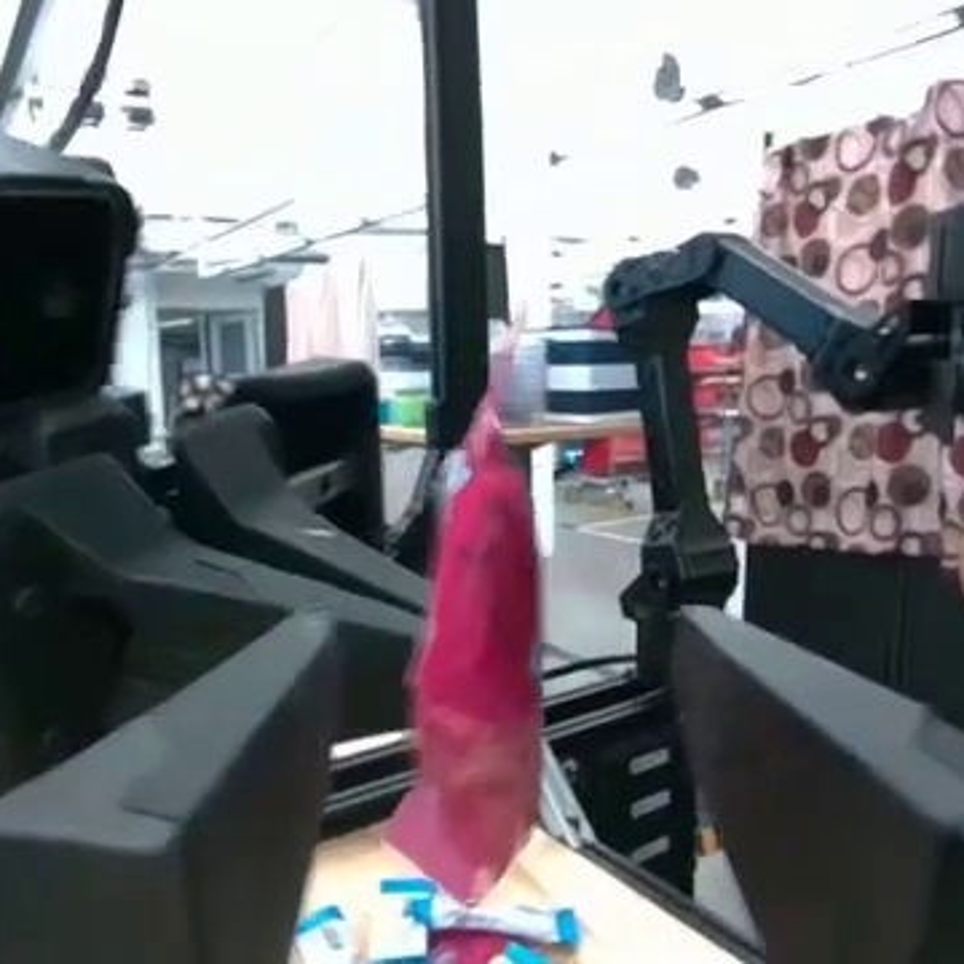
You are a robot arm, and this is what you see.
For the jaws to reach the red packet at column 461, row 826, they need to travel 0.01 meters to the left, 0.02 meters down and 0.01 meters back.
